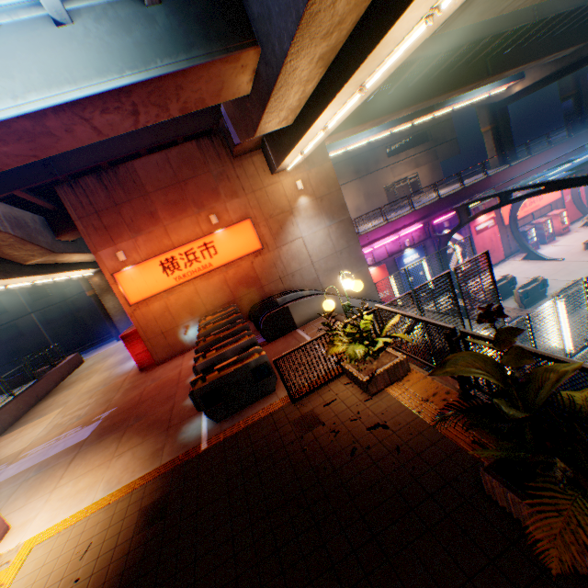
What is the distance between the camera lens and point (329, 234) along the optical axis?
1591 cm

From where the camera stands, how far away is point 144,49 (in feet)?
20.1

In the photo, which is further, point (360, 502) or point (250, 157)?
point (250, 157)

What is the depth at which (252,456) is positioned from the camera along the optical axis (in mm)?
5742

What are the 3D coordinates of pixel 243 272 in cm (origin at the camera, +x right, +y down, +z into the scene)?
(-253, -109, 1487)

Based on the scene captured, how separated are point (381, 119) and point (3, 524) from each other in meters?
25.2

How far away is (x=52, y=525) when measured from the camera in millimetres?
6180

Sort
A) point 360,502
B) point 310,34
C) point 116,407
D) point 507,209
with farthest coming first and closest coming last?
point 507,209, point 116,407, point 310,34, point 360,502

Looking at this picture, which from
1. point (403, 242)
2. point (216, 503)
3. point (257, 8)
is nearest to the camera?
point (216, 503)

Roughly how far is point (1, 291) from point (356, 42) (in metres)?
42.6

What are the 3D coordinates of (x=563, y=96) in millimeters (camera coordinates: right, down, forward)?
(34968, -25675, 38125)

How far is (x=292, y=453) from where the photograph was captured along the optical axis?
5387 millimetres

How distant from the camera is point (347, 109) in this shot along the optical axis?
892 centimetres

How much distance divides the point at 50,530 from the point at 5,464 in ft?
22.0

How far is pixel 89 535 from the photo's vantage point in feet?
18.0

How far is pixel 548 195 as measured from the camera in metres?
25.3

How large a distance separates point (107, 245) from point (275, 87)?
10.3m

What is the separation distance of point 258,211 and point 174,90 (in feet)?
25.7

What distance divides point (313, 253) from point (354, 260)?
2451mm

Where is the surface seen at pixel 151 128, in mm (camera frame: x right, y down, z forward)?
(-6325, -7342, 13016)

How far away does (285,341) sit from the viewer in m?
10.6

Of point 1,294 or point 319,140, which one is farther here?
point 1,294
